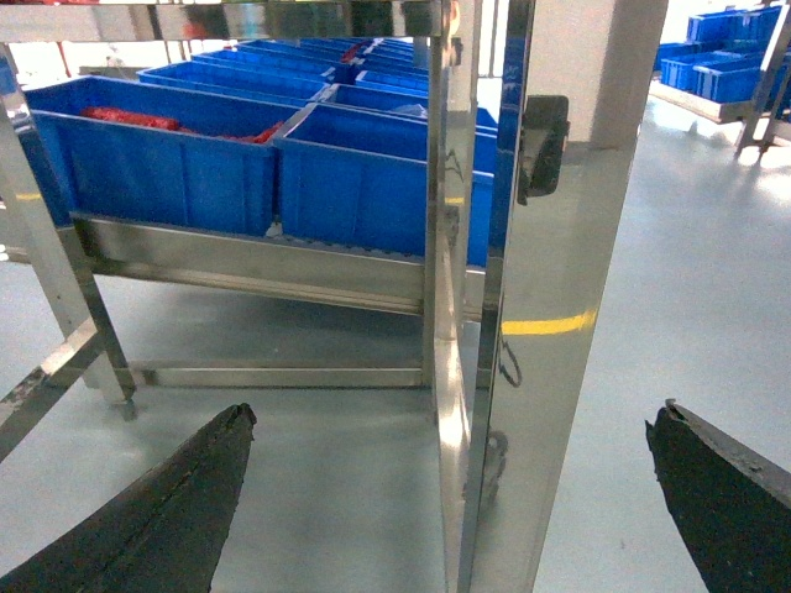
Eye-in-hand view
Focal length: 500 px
Input: Gripper needs to go left or right to reach the steel rack post @ (532, 309)?
Output: Right
